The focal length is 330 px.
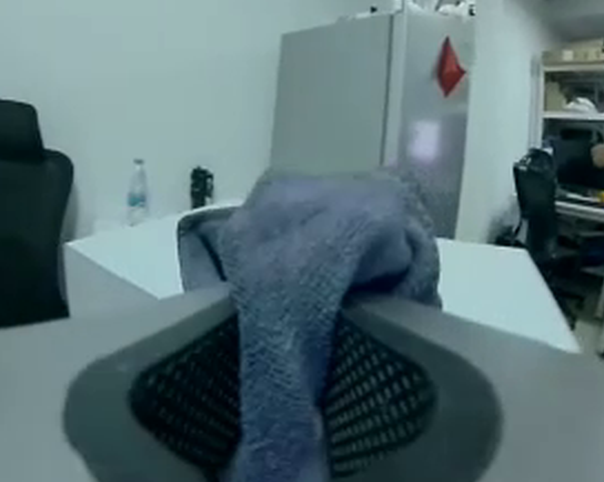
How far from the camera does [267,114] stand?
1.26 m

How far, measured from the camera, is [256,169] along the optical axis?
1.32 meters

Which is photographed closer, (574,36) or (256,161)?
(256,161)

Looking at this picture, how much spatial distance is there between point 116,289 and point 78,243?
0.276ft

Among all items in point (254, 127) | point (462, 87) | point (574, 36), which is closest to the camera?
point (462, 87)

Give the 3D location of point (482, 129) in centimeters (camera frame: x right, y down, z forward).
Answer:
(107.7, -58.9, 176.0)

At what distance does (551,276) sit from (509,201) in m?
0.72

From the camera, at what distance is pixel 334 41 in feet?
2.97

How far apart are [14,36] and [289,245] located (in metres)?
1.23

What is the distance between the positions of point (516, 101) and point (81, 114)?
2.93 m

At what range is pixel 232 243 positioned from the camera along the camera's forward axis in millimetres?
101

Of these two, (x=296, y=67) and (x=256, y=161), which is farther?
(x=256, y=161)

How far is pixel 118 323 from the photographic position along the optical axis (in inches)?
3.24

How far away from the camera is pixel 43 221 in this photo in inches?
35.74

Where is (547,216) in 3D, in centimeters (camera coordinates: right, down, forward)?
(151.5, -5.2, 186.4)

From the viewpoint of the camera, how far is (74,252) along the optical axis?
12.31 inches

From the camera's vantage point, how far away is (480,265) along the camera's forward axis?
37.9 cm

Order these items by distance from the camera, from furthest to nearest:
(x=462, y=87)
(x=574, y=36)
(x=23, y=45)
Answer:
(x=574, y=36) → (x=462, y=87) → (x=23, y=45)

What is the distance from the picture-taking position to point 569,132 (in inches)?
108.60

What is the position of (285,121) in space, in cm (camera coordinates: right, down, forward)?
(-6.0, -42.0, 113.8)

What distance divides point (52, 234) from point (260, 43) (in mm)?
1012

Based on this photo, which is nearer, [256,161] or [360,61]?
[360,61]

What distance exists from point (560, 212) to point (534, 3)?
2.03 m
